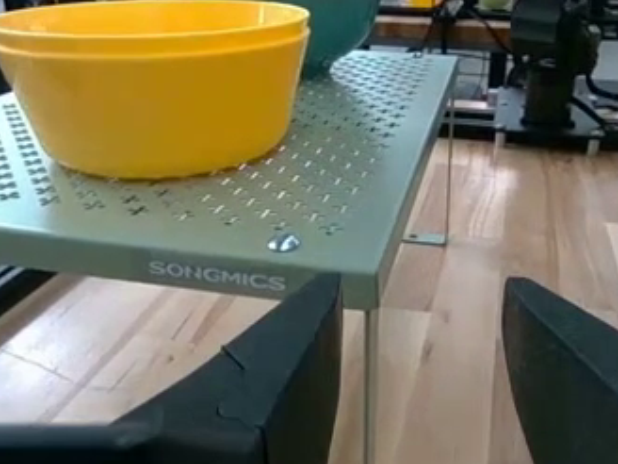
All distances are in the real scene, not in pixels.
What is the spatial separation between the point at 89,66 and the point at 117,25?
0.305ft

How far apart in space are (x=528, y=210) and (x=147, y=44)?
0.442 metres

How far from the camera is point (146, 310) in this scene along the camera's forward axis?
16.48 inches

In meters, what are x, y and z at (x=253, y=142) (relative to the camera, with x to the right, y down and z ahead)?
(-0.021, -0.035, 0.243)

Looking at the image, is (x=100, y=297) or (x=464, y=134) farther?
(x=464, y=134)

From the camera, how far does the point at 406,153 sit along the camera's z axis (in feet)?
0.818

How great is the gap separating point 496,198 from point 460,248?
12.4cm

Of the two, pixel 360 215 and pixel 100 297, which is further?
pixel 100 297

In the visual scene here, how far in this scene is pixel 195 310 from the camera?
416 mm

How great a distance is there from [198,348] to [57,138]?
0.184 metres

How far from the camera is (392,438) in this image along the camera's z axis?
0.986 feet

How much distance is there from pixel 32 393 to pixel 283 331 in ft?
1.050

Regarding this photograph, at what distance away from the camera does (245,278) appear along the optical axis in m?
0.179

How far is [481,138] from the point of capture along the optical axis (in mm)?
760

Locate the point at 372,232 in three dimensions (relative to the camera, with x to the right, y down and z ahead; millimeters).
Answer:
(20, 0, 187)

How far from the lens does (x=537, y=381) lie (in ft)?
0.289

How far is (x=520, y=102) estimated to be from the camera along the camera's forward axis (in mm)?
813

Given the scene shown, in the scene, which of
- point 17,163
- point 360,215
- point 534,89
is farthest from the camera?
point 534,89

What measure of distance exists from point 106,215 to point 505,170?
1.748ft

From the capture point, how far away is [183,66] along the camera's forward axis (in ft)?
0.682

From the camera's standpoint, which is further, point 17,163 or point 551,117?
point 551,117

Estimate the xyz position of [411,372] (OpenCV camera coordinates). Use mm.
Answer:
(58, 78, 341)

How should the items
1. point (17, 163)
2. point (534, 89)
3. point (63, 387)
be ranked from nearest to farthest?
point (17, 163) < point (63, 387) < point (534, 89)
